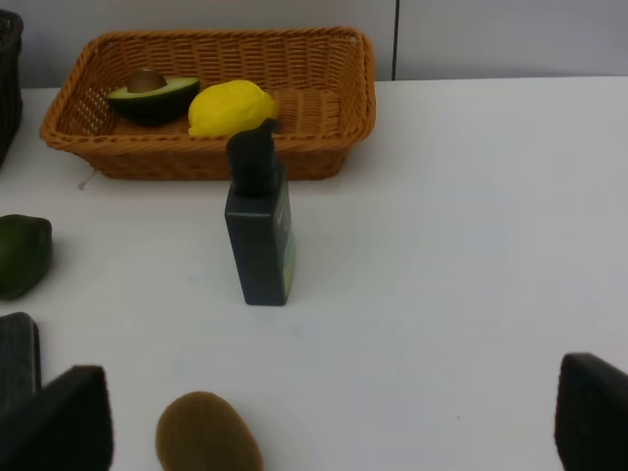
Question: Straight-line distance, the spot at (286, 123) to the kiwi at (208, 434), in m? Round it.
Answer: 0.37m

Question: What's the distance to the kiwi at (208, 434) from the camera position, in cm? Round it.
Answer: 36cm

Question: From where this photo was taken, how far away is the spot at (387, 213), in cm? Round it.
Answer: 53cm

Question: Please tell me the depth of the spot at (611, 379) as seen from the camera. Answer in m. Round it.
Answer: 0.10m

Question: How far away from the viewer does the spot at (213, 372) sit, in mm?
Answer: 427mm

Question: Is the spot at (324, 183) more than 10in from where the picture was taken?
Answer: yes

